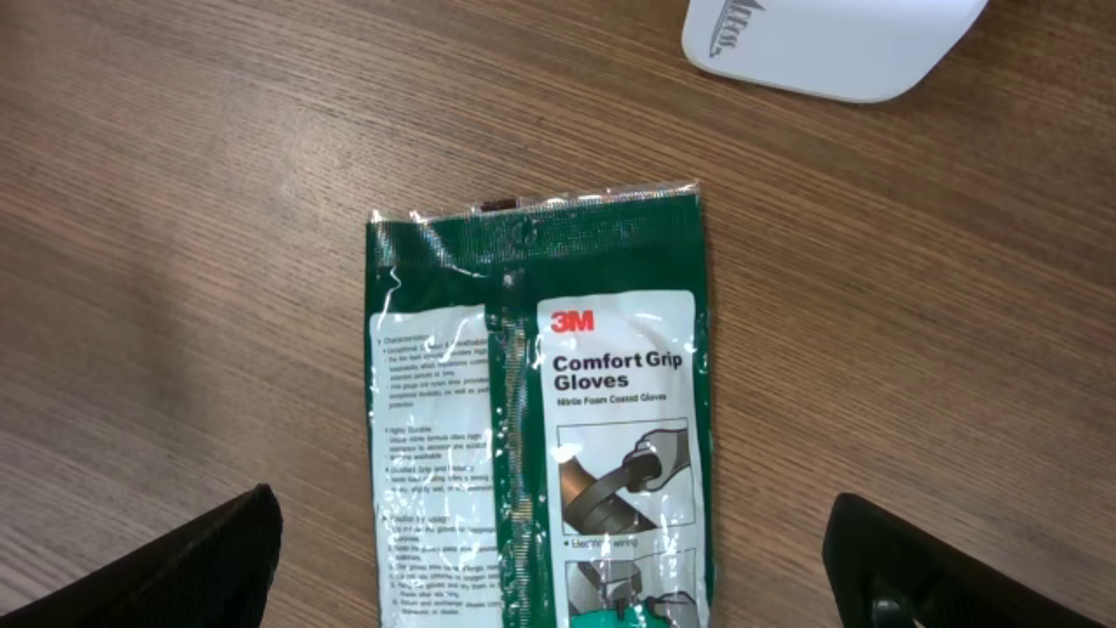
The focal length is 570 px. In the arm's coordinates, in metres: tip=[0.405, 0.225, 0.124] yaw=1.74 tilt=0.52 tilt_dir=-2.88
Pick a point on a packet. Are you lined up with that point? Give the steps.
Packet: pixel (541, 435)
Where the gripper would land: (569, 435)
Offset right in the image ≈ -0.010 m
Offset up in the image ≈ 0.000 m
Image right, in the arm's axes = (cos(yaw), sin(yaw)) = (cos(1.74), sin(1.74)) = (-0.168, 0.986)
Image up, in the arm's axes = (-sin(yaw), cos(yaw)) = (-0.986, -0.168)
Move = offset right · image right + offset up · image up = -0.010 · (-0.168, 0.986) + 0.000 · (-0.986, -0.168) = (0.002, -0.010) m
Goal = tip + move = (0.405, 0.225) + (0.002, -0.010) = (0.407, 0.215) m
Length of the move = √(0.002² + (-0.010)²) = 0.010 m
Lined up (within 0.02 m)? 0.010 < 0.02, so yes
